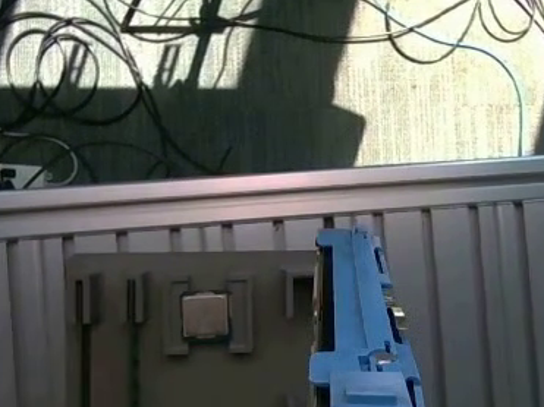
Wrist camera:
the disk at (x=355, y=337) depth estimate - 0.15 m
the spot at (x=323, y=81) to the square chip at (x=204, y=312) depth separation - 0.91 m
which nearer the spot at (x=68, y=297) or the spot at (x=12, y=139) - The spot at (x=68, y=297)
